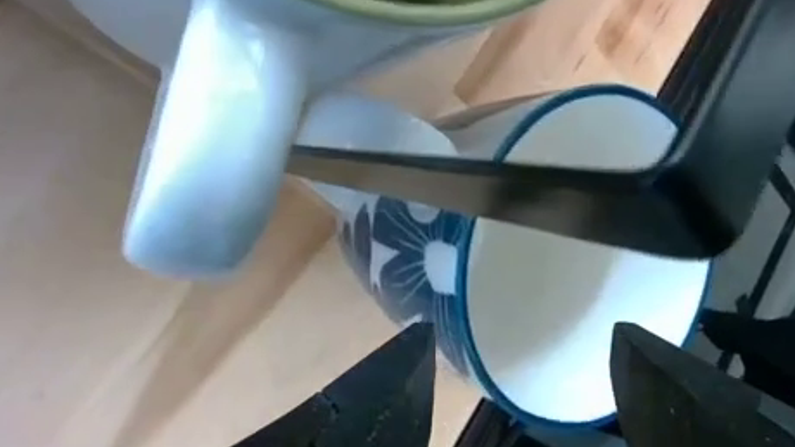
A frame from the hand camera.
**Question:** A tray lid slides in from the camera's right side. Which is hidden last: the handle at (232, 90) or the blue-flowered mug at (521, 290)?
a) the handle
b) the blue-flowered mug
**Answer:** a

**Question:** If the picture were gradually cropped from its left side, which of the handle at (232, 90) or the blue-flowered mug at (521, 290) would survive longer?
a) the blue-flowered mug
b) the handle
**Answer:** a

**Question:** Rebuilding this photo as paper cutout layers, should the blue-flowered mug at (521, 290) be placed in front of the handle at (232, 90)?
a) no
b) yes
**Answer:** a

**Question:** Pulled directly away from the camera, would the blue-flowered mug at (521, 290) lead the way ahead of the handle at (232, 90)?
a) no
b) yes
**Answer:** b

